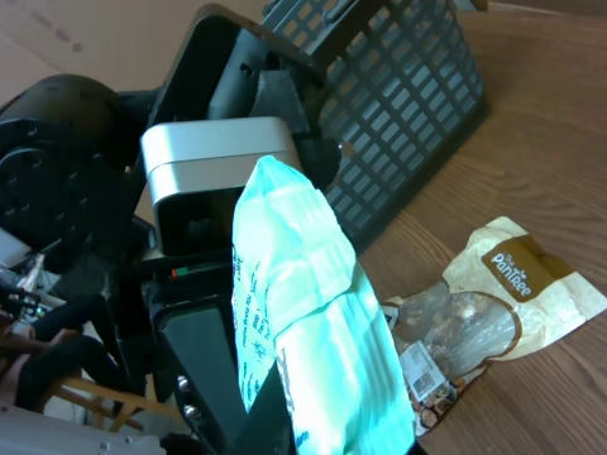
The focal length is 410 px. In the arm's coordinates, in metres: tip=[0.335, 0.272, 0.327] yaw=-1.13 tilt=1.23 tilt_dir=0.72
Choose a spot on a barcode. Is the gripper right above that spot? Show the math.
Barcode: at (423, 384)
Where the gripper would land: (338, 376)
Gap right in the picture: about -0.128 m, ignoring height (the point only appears right of the landing spot because of the viewpoint)
Gap up in the picture: about 0.112 m
Picture right, in the arm's axes = (cos(yaw), sin(yaw)) = (cos(-1.13), sin(-1.13)) = (0.427, -0.904)
Picture up, in the arm's axes = (-sin(yaw), cos(yaw)) = (0.904, 0.427)
Move = gap right * picture right + gap up * picture up = -0.128 * (0.427, -0.904) + 0.112 * (0.904, 0.427) = (0.047, 0.164) m
New position = tip + move = (0.335, 0.272) + (0.047, 0.164) = (0.382, 0.436) m
Distance to move = sqrt(0.047^2 + 0.164^2) = 0.171 m
Lined up (within 0.02 m)? 0.171 >= 0.02, so no
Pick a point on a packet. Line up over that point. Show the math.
Packet: at (512, 298)
Where the gripper would land: (338, 376)
Gap right in the picture: about -0.022 m, ignoring height (the point only appears right of the landing spot because of the viewpoint)
Gap up in the picture: about 0.178 m
Picture right, in the arm's axes = (cos(yaw), sin(yaw)) = (cos(-1.13), sin(-1.13)) = (0.427, -0.904)
Picture up, in the arm's axes = (-sin(yaw), cos(yaw)) = (0.904, 0.427)
Move = gap right * picture right + gap up * picture up = -0.022 * (0.427, -0.904) + 0.178 * (0.904, 0.427) = (0.152, 0.096) m
New position = tip + move = (0.335, 0.272) + (0.152, 0.096) = (0.487, 0.368) m
Distance to move = sqrt(0.152^2 + 0.096^2) = 0.180 m
Lined up before the move (within 0.02 m)? 0.180 >= 0.02, so no
